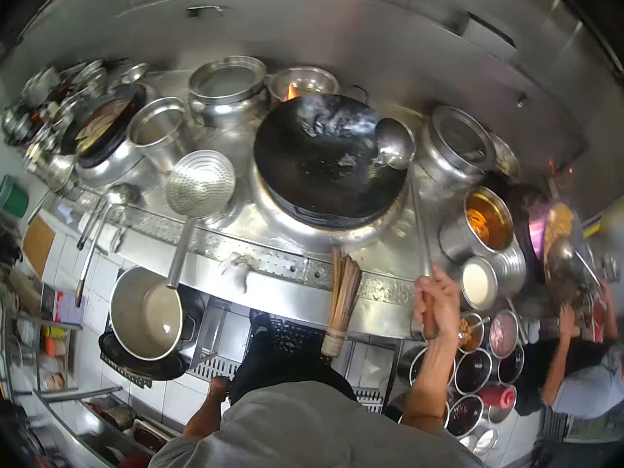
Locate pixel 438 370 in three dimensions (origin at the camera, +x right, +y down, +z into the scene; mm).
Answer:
(228, 252, 346)

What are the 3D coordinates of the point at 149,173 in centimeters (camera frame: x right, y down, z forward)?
(-61.5, -22.2, 74.2)

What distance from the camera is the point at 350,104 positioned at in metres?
0.706

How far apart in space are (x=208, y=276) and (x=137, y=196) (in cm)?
45.0

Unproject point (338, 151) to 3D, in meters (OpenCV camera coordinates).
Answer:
(0.088, -0.274, 0.768)

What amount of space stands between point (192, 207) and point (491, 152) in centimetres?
115.4

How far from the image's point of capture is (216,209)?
2.333 ft

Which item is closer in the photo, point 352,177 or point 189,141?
point 352,177

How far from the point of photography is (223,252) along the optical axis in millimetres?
696

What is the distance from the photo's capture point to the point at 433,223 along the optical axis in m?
0.813

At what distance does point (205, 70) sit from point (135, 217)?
61.7cm

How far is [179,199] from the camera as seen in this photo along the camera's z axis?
68.4 centimetres

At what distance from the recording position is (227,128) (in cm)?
83.9

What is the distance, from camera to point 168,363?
2.589 ft

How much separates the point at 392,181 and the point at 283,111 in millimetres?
414

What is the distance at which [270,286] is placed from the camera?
63.8 centimetres

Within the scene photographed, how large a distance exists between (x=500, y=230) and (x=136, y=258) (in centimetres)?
116.8

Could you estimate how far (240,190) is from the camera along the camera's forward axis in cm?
76.4

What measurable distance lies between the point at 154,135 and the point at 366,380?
158.8 centimetres

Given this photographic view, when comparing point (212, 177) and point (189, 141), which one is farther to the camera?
point (189, 141)
